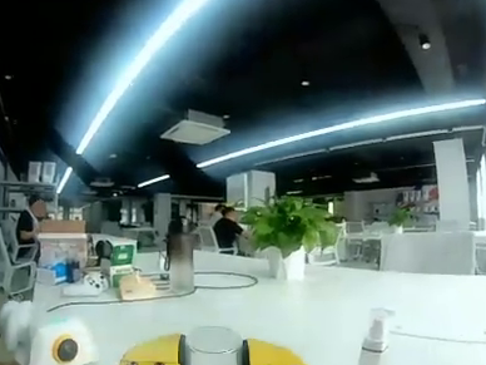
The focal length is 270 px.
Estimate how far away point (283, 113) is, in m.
3.704
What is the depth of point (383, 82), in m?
2.587
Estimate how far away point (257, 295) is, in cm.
78.8
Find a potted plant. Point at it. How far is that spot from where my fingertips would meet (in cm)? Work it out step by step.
Where the fingertips would meet: at (246, 320), depth ≈ 12.8 cm
Potted plant: at (289, 225), depth ≈ 90.5 cm
Ahead = object depth − fingertip depth = 90.5 − 12.8 = 77.7 cm
Right of the fingertips ≈ 21.7 cm
Down from the fingertips ≈ -1.0 cm
Distance = √(ahead² + right² + down²) = √(77.7² + 21.7² + (-1.0)²) = 80.7 cm
